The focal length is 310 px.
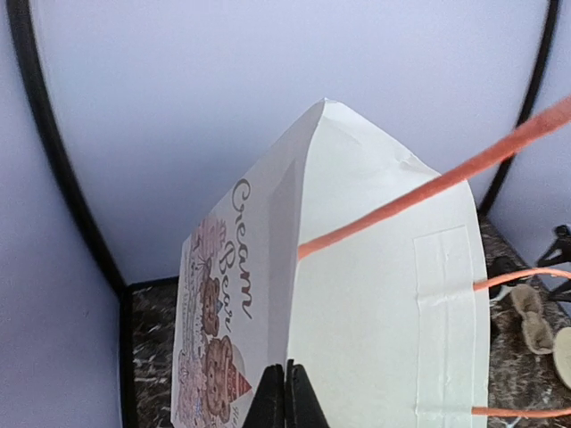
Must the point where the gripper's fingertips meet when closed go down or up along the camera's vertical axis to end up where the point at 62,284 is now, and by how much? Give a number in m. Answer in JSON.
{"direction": "down", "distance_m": 0.065}

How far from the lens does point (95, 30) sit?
13.79 inches

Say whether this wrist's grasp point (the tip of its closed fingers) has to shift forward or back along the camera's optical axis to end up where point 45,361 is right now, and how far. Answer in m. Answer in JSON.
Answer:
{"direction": "forward", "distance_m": 0.215}

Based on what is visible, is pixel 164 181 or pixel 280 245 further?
pixel 164 181

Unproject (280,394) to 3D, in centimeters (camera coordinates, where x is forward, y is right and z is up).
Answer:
(7.4, 0.1, -4.9)

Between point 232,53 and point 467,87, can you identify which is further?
point 467,87

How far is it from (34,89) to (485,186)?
126.1 cm

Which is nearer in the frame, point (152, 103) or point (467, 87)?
point (152, 103)

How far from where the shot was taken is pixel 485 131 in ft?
2.411

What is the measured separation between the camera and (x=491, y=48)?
21.92 inches

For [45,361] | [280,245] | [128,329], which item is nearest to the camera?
[280,245]

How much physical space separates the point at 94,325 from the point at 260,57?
0.586 m

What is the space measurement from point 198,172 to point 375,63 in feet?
1.327

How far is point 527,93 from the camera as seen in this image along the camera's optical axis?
0.672 metres

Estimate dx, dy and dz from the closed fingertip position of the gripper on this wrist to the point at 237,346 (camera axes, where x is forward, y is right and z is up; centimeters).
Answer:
(3.2, -2.0, -0.3)

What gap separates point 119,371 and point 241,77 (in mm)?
632

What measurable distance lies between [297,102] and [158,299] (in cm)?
52.2

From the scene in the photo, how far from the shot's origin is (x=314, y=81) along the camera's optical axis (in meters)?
0.520

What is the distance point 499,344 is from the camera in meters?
0.543

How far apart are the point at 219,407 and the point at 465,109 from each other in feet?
2.711

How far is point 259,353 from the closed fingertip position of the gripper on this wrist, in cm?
1.8

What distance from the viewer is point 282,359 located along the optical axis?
9.2cm

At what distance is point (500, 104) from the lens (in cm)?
68.6

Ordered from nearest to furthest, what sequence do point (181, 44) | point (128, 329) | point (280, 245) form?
point (280, 245) < point (181, 44) < point (128, 329)

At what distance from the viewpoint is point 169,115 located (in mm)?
483

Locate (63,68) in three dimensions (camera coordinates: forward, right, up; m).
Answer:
(0.366, -0.341, 0.234)

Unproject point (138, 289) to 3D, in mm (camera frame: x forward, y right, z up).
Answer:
(672, -336, -179)
